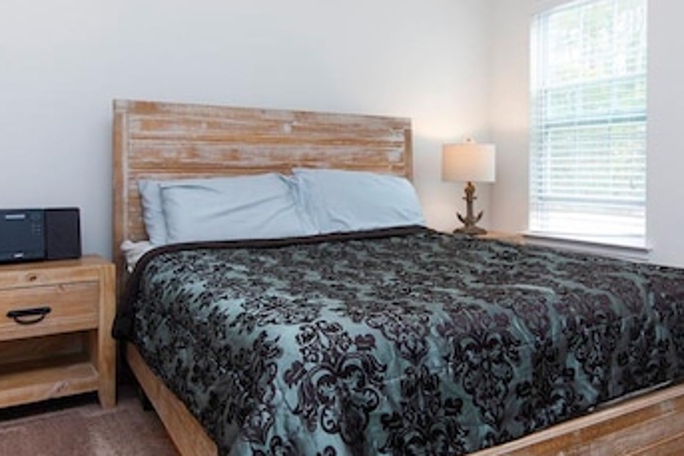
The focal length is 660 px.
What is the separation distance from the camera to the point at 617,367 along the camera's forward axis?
5.32ft

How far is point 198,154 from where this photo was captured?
3299mm

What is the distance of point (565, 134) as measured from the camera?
372 cm

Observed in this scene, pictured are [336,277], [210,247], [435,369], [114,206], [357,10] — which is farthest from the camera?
[357,10]

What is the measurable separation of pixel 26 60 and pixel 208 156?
0.81 m

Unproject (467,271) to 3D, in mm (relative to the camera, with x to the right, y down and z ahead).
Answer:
(394, 137, 2032)

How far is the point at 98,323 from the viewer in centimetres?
274

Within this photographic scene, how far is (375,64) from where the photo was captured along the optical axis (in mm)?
3911

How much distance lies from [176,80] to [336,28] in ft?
3.04

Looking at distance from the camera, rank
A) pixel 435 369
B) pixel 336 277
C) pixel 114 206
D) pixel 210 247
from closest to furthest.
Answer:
1. pixel 435 369
2. pixel 336 277
3. pixel 210 247
4. pixel 114 206

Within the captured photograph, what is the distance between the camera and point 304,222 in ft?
10.2

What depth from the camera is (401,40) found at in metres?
3.99

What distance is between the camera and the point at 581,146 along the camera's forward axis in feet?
11.9

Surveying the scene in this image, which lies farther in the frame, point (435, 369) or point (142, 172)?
point (142, 172)

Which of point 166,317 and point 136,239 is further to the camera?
point 136,239

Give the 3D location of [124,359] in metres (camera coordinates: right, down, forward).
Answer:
(-0.95, 0.60, 3.08)

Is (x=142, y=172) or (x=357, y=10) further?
(x=357, y=10)

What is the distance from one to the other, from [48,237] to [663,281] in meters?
2.33

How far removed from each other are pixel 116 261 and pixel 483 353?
2.16 m

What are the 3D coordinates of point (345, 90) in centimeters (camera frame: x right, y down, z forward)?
(4, -75, 382)

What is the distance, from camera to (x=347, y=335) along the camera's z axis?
4.36 ft

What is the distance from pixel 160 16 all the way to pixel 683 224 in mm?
2661

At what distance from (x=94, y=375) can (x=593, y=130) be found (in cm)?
272
